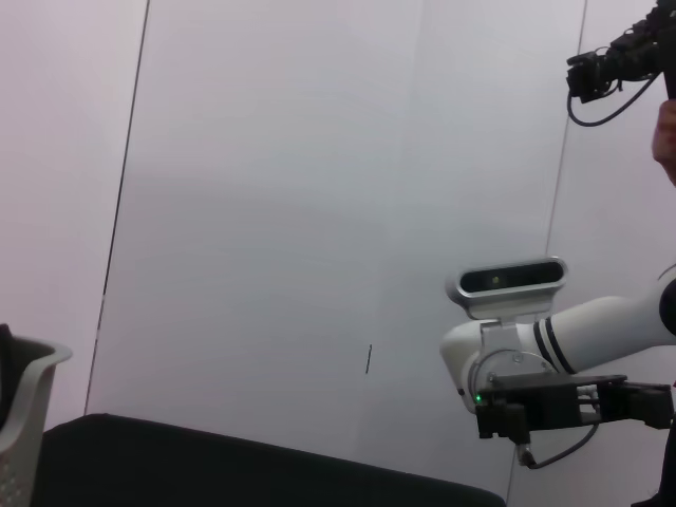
Q: Where along the depth axis is pixel column 56, row 420, counting from the camera? Use m.
A: Close to 0.862m.
Q: Can you tell how far the tablecloth near column 211, row 464 is from the camera? Use m.
A: I'd say 0.839m.
Q: Estimate the distance from the camera to the box near column 26, row 402. Use m.
A: Around 0.331m.
Q: Can you tell how far pixel column 94, row 341 is from the camera? Use m.
A: Looks like 0.926m.
Q: Depth of pixel column 593, row 203 from the viewer? Use m.
A: It's 1.058m away.
Q: Please report the distance between the lens and pixel column 205, row 26. Use m.
A: Estimated at 0.923m.
